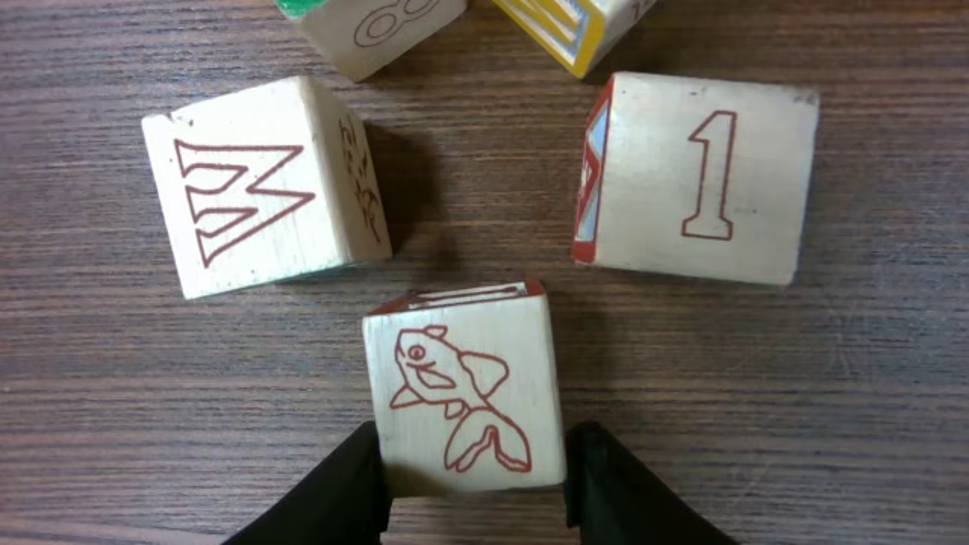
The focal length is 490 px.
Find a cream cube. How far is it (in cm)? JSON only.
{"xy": [261, 152], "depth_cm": 7.6}
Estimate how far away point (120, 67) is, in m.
0.109
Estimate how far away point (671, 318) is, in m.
0.105
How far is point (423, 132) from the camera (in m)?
0.105
